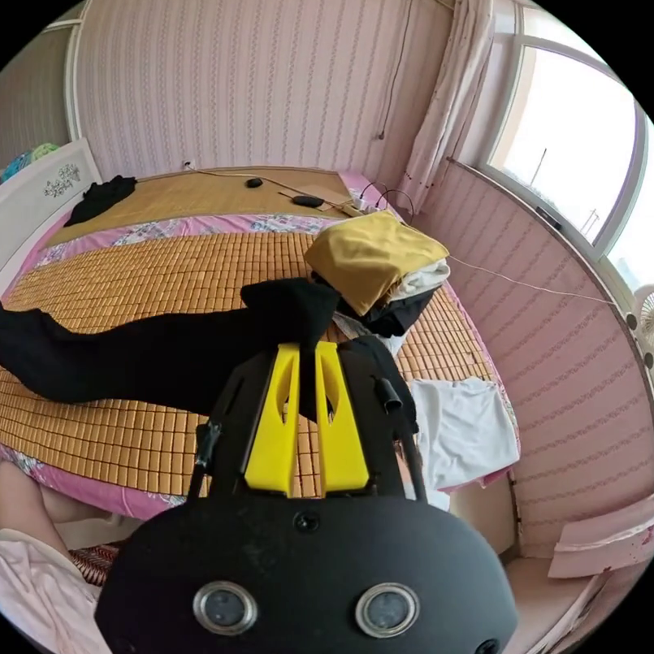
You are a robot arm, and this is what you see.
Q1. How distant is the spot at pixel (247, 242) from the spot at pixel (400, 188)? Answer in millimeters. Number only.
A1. 1494

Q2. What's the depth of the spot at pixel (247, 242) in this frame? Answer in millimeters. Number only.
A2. 765

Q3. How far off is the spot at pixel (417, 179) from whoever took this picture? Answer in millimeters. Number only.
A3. 1437

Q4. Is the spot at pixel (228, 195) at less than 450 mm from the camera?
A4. No.

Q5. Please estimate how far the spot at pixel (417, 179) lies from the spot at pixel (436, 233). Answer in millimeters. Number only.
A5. 425

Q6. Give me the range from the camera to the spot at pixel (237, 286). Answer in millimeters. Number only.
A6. 619

